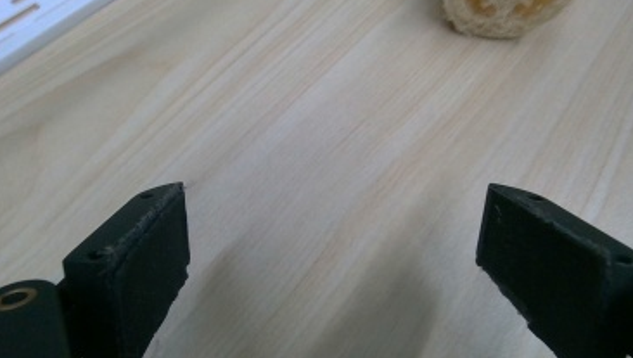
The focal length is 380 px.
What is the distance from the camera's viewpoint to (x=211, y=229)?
0.123m

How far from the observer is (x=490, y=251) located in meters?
0.092

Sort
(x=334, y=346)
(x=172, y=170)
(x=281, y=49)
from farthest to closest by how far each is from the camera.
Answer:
(x=281, y=49) → (x=172, y=170) → (x=334, y=346)

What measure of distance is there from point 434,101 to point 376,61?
0.097 feet

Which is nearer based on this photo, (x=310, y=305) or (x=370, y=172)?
(x=310, y=305)

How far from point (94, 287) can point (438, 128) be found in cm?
12.5

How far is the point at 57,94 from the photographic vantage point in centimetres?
14.1

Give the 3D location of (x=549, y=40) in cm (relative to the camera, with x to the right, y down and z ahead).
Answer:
(10.3, -6.1, 17.0)

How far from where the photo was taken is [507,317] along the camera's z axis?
0.384ft

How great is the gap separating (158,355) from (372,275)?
6.8cm

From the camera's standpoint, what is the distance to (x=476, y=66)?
0.160 m

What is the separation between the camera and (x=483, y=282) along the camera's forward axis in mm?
121

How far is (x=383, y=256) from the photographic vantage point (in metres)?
0.123

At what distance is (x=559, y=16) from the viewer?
0.581ft

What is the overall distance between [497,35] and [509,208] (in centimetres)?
10.8

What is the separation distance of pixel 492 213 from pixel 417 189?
0.043 meters

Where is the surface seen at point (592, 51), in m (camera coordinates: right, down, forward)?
(0.121, -0.056, 0.169)

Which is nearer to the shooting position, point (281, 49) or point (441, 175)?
point (441, 175)

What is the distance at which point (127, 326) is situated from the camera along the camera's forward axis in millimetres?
64

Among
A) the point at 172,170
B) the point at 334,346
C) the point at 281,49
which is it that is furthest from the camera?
the point at 281,49

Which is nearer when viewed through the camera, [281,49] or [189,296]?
[189,296]

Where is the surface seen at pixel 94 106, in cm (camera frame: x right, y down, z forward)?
(-8.5, -2.8, 14.0)

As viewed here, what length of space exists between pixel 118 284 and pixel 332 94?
0.357 ft
